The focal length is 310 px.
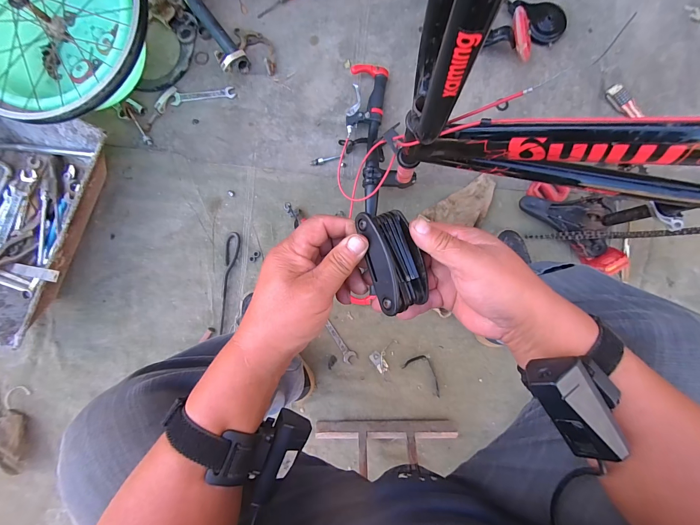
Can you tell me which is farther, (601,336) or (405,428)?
(405,428)

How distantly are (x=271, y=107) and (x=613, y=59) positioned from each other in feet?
2.764

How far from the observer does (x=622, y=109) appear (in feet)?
2.397

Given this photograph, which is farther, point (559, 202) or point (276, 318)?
point (559, 202)

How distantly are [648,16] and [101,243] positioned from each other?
1.420 metres

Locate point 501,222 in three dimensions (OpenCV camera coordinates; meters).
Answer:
(0.366, -0.097, 0.743)

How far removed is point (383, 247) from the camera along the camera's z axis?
24.3cm

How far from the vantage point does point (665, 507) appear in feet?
0.672

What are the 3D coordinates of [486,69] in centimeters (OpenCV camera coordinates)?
(33.0, -46.5, 74.4)

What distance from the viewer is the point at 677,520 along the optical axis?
7.94 inches

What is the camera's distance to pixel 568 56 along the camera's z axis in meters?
0.748

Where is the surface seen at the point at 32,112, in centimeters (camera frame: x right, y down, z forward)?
(-57.9, -27.4, 56.3)

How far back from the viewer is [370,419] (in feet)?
2.366

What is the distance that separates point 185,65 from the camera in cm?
71.9

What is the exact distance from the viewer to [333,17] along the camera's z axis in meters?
0.733

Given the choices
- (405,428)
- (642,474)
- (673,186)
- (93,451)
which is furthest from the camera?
(405,428)

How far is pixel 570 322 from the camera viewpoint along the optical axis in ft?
0.747

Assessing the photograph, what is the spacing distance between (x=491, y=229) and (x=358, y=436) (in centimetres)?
57.3

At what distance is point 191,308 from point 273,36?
2.214 ft

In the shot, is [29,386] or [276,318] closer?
[276,318]

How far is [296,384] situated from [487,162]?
0.530m

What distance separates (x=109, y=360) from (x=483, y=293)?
83.8 cm

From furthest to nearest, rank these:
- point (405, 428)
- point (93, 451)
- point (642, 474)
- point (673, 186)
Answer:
point (405, 428) → point (673, 186) → point (93, 451) → point (642, 474)
